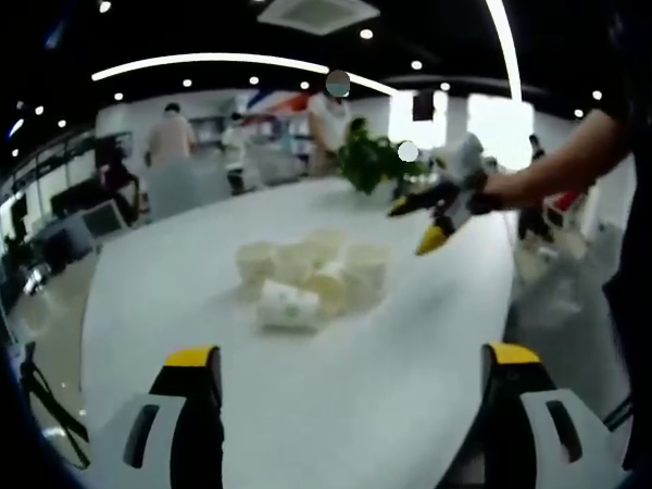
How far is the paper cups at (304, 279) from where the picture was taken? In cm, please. approx. 35.2 cm
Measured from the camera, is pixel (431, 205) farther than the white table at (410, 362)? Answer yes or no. yes
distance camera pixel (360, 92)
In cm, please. approx. 543.9 cm
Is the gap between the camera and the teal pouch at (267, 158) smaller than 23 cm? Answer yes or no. I'd need a view that shows the teal pouch, and this one doesn't.
